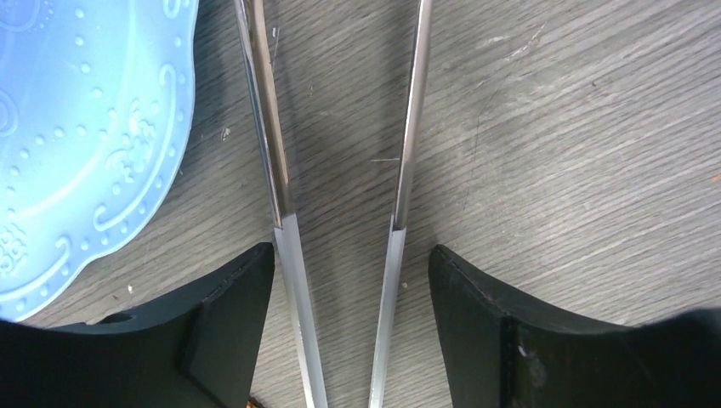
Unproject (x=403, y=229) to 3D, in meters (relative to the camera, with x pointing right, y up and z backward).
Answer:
(0.019, -0.008, -0.149)

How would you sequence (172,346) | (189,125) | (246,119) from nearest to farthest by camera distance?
(172,346)
(189,125)
(246,119)

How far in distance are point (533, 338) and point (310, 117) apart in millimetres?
110

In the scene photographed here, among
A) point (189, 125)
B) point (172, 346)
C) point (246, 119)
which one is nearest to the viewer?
point (172, 346)

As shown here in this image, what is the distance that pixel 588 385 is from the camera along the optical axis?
0.173ft

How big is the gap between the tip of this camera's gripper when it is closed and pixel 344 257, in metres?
0.006

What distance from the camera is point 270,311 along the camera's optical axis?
0.163 meters

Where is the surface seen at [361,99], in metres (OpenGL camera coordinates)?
(0.002, 0.042, -0.139)

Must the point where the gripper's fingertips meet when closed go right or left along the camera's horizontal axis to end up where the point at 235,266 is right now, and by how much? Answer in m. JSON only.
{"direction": "left", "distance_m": 0.035}

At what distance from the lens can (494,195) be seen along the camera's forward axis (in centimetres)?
14.3

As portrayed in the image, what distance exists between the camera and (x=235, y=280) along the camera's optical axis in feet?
0.340

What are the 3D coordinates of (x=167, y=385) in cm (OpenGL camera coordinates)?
(-3.5, -3.3, -6.7)

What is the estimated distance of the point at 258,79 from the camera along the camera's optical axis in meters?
0.139

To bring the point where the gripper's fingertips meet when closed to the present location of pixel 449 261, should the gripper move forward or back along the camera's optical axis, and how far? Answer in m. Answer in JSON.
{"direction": "back", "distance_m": 0.029}

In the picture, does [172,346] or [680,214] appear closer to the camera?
[172,346]

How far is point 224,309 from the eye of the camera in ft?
0.311

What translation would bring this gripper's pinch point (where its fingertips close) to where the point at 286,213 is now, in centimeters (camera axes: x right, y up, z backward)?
(-2.6, 1.6, -0.1)

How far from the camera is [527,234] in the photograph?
14.5 centimetres

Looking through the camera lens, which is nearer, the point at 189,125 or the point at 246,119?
the point at 189,125

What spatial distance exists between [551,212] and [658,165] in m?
0.041

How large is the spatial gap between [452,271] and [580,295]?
7.3 centimetres

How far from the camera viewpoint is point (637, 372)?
44 mm

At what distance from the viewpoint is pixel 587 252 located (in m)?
0.145

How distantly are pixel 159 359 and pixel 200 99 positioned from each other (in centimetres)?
11.0

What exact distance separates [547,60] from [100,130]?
0.567ft

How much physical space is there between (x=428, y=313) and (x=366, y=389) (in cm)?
4.8
